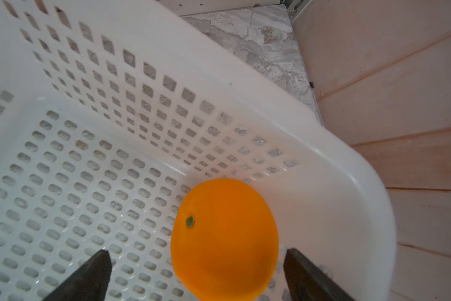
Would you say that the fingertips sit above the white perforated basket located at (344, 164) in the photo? nope
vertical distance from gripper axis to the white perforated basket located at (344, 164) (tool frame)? 0.044 m up
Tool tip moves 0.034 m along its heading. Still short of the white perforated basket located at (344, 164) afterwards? nope
